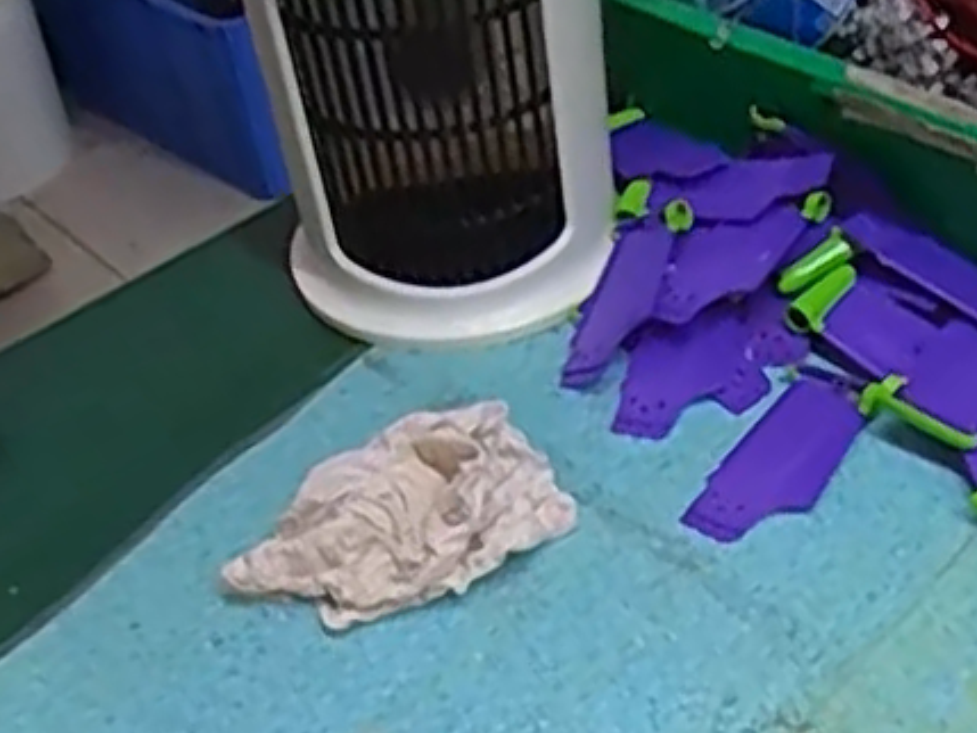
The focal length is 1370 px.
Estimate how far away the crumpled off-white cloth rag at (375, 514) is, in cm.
46.7
